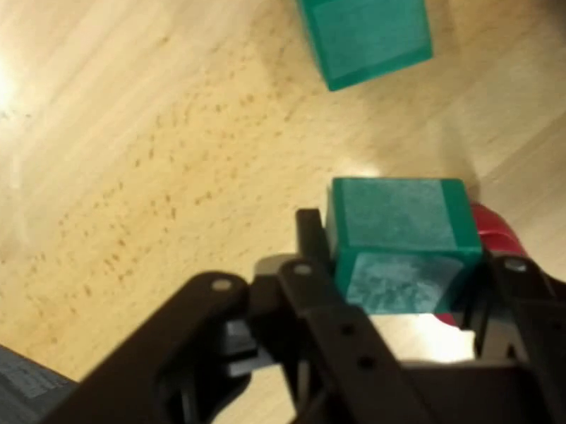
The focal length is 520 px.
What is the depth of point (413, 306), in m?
0.145
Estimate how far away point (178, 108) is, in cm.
21.1
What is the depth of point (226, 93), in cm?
21.1
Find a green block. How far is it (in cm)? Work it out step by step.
Pixel: (406, 246)
Opposite edges: (330, 246), (481, 246)
Apparent size = 481 - 330 = 151 px
Actual size: about 3.8 cm
Depth = focal length * actual size / apparent size = 520 * 3.8 / 151 = 13.1 cm
